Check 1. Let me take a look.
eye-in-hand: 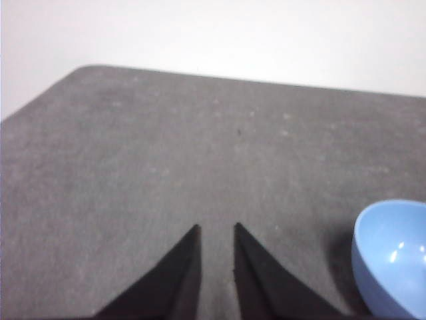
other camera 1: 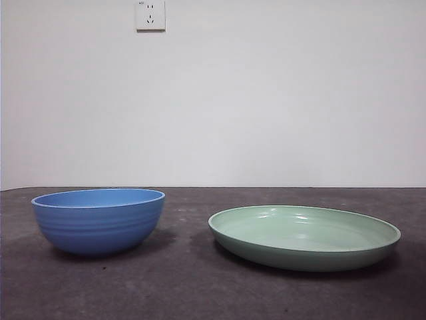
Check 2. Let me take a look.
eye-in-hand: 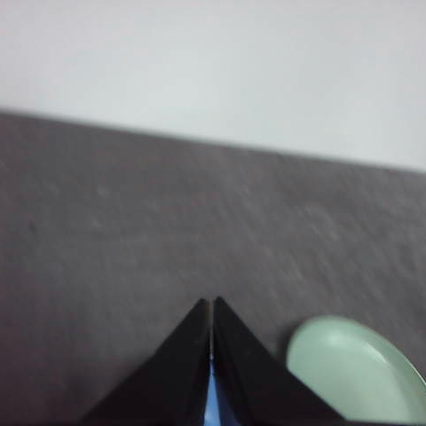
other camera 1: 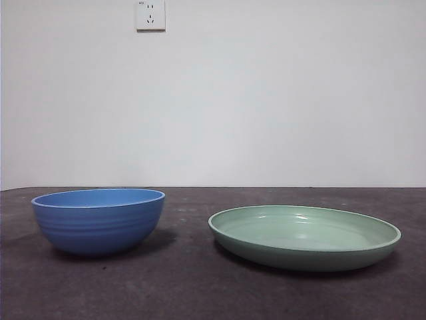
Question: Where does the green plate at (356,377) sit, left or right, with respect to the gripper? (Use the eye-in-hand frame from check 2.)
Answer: right

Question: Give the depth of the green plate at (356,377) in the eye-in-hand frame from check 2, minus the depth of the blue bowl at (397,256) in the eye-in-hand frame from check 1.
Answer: 22.6 centimetres

